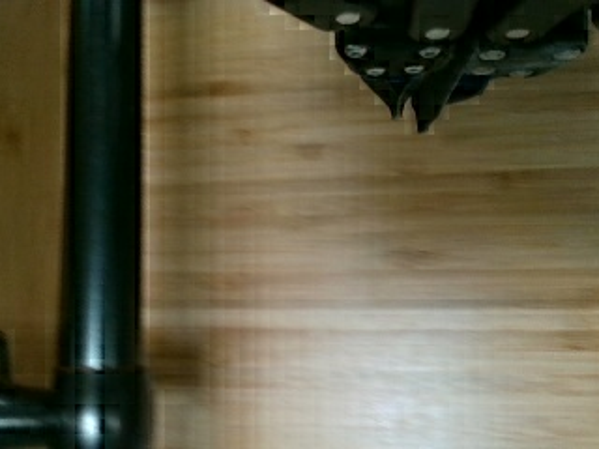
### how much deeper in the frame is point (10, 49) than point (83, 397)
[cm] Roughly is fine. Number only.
6

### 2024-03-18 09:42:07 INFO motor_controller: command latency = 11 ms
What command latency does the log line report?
The log line reports a command latency of 11 ms.

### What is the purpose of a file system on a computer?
A file system organises how data is stored on and retrieved from a storage device.

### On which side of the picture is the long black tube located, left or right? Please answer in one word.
Left

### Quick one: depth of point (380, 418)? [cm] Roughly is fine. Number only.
22

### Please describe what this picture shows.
The picture shows a light brown wood-grain surface, with a glossy black tube along the left side and the dark, pointed fingers of a gripper with metal fasteners at the top.

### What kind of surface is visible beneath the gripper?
The surface is light brown with a horizontal wood grain.

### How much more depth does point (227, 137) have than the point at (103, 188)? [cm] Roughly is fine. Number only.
7

